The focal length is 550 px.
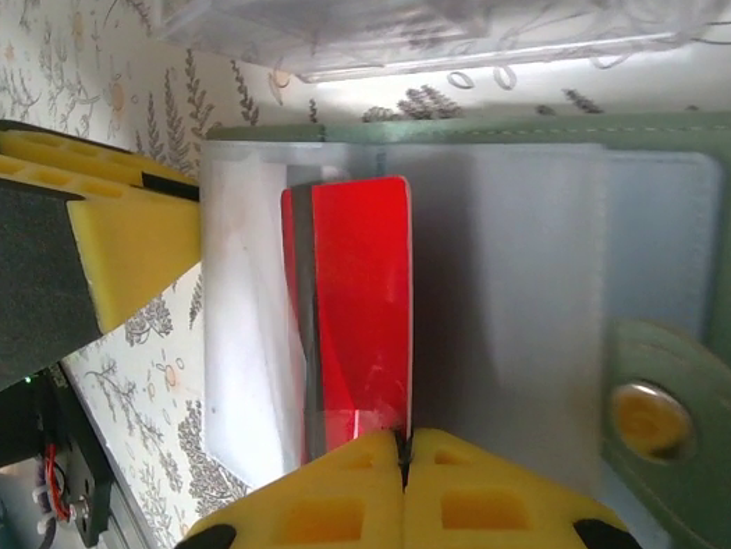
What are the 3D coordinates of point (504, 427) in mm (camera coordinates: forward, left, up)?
(96, -25, -27)

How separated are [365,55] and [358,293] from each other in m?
0.05

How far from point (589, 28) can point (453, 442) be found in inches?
2.74

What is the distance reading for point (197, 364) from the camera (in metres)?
0.21

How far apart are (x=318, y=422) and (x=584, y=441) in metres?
0.05

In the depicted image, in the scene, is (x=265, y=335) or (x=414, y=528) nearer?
(x=414, y=528)

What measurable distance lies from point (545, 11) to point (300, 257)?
6.4 centimetres

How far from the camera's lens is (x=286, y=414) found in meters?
0.13

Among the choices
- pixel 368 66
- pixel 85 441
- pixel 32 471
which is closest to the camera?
pixel 368 66

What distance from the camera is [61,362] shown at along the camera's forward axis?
14.76 inches

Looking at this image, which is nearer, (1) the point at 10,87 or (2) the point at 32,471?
(1) the point at 10,87

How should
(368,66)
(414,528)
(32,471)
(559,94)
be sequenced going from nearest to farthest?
(414,528), (559,94), (368,66), (32,471)

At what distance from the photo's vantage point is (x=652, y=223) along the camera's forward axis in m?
0.08

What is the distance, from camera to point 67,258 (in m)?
0.13

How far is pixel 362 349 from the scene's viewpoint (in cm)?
9.8

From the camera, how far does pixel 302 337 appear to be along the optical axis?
4.65 inches

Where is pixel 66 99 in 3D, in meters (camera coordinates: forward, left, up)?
(0.291, 0.158, 0.093)

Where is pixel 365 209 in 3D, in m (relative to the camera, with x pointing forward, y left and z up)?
(0.094, 0.000, 0.011)

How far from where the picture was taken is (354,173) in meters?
0.12

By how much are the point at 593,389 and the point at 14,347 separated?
13.1cm

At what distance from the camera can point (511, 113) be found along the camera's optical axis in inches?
3.83

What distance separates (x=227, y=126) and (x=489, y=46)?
0.327 feet

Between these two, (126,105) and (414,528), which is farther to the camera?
(126,105)
